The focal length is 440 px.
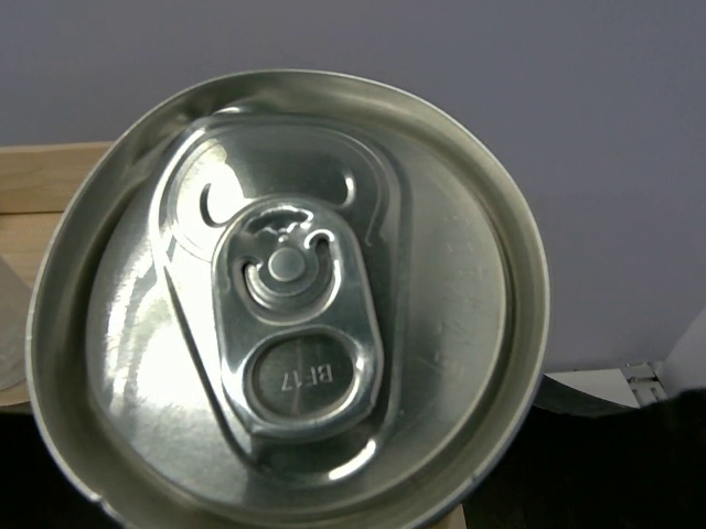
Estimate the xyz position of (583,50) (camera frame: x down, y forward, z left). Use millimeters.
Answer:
(-179, 362, -186)

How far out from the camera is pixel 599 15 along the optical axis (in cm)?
34.7

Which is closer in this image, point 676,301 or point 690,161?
point 690,161

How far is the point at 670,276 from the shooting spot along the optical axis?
561 mm

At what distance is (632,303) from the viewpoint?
59.7 centimetres

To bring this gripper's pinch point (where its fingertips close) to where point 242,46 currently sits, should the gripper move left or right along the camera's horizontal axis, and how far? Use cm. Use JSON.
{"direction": "left", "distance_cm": 9.4}

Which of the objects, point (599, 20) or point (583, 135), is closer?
point (599, 20)

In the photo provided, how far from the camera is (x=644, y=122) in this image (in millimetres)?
408

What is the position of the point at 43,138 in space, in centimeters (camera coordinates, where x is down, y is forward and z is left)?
(-11.7, 40.5, 30.1)

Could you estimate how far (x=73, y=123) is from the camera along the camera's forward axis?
398 millimetres

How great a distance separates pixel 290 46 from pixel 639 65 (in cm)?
30.0

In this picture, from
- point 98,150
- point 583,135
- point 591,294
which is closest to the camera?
point 98,150

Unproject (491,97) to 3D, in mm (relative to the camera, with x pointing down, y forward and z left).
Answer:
(-148, 389, -116)

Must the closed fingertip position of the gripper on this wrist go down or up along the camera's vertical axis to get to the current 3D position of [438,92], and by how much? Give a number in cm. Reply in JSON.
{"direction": "up", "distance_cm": 17.0}

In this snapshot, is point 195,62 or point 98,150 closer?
point 98,150

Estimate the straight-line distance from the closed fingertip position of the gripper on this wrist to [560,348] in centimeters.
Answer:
61.5

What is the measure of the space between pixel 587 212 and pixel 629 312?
22.2cm

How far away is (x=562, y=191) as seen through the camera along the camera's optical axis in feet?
1.512

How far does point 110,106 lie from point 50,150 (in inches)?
3.54

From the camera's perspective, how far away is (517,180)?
448 mm

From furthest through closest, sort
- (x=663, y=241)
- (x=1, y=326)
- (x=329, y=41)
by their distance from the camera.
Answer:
(x=663, y=241) → (x=329, y=41) → (x=1, y=326)

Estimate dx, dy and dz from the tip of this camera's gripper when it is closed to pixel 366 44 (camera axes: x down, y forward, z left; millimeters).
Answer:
(-198, 206, -9)

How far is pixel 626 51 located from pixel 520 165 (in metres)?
0.127

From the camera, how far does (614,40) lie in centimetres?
35.8

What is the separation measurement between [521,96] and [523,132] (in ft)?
0.120

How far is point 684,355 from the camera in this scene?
0.660 meters

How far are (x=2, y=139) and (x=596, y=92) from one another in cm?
55.2
